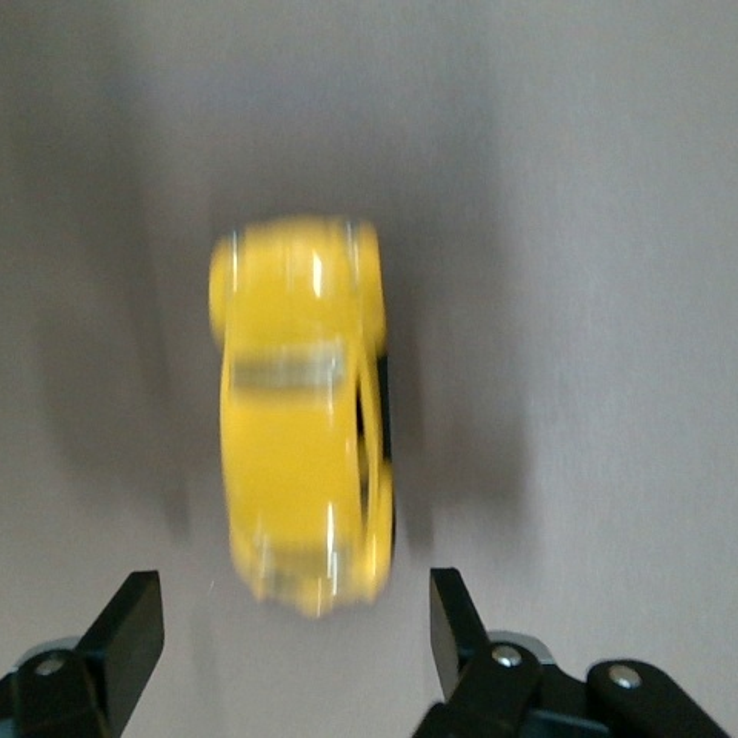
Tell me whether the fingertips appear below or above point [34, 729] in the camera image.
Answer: The fingertips appear above point [34, 729] in the camera image.
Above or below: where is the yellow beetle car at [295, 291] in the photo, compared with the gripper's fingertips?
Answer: In the photo, the yellow beetle car at [295, 291] is above the gripper's fingertips.
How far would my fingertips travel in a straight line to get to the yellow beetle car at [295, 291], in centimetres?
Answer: About 8.3 centimetres from the yellow beetle car at [295, 291].
